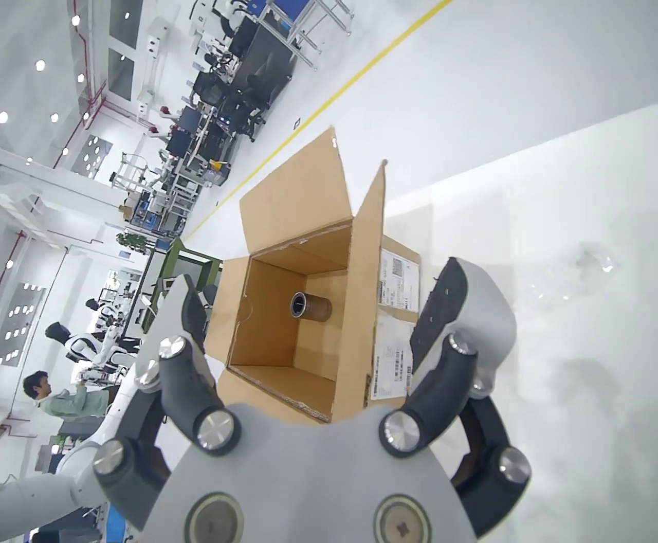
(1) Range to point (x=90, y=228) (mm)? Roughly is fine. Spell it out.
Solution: Five thousand three hundred four millimetres.
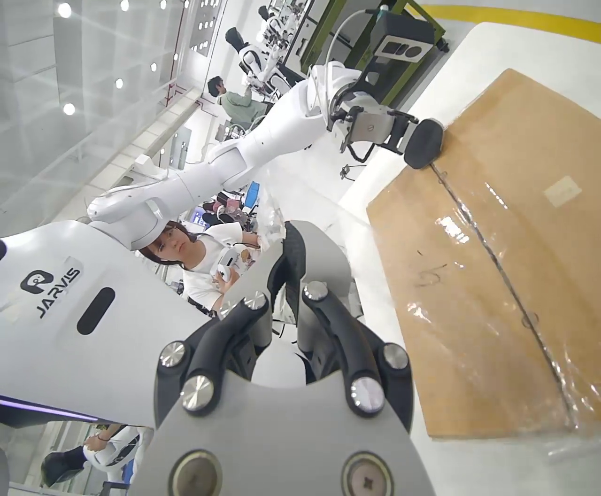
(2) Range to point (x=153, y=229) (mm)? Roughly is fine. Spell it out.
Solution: Five hundred seven millimetres.
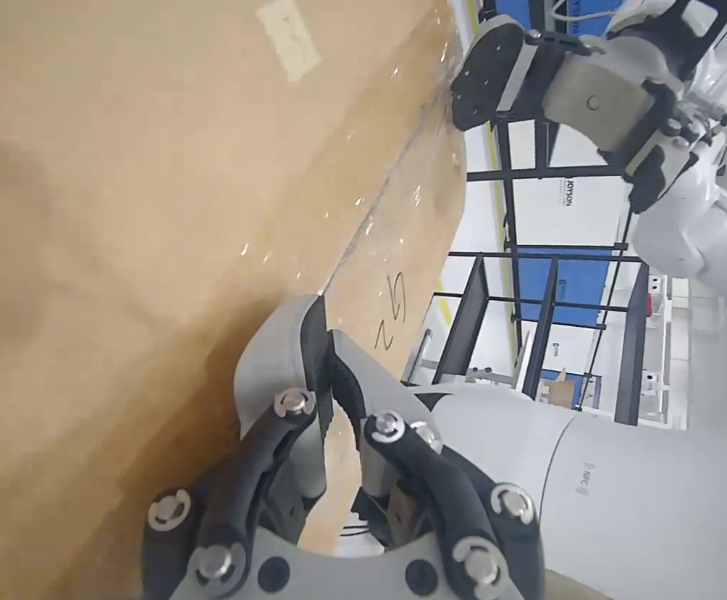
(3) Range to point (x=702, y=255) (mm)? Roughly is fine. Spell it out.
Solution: Four hundred forty millimetres.
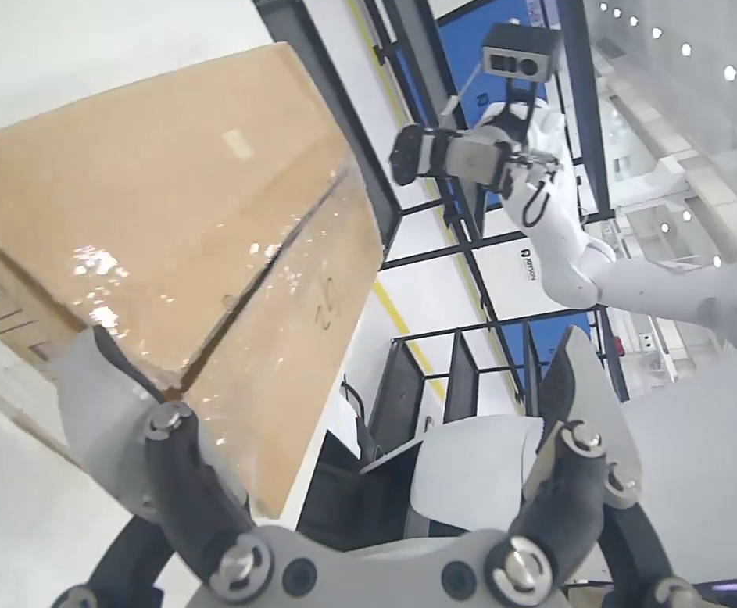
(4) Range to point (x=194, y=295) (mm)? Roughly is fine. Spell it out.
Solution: One hundred ninety-six millimetres.
